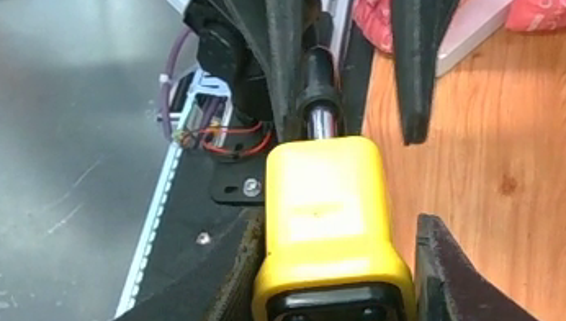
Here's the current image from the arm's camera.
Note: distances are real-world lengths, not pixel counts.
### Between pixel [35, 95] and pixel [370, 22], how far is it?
roughly 311 mm

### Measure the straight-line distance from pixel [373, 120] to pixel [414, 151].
47 mm

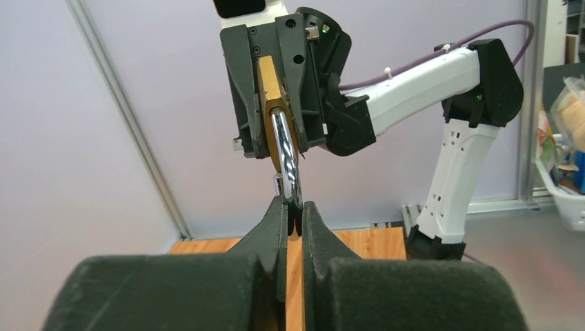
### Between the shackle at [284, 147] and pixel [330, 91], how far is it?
roughly 196 mm

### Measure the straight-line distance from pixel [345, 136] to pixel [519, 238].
553 mm

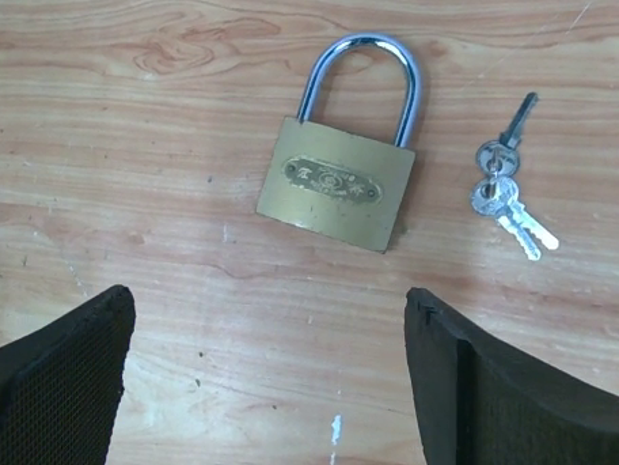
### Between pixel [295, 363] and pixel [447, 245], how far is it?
roughly 95 mm

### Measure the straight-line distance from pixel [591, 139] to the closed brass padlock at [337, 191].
118 mm

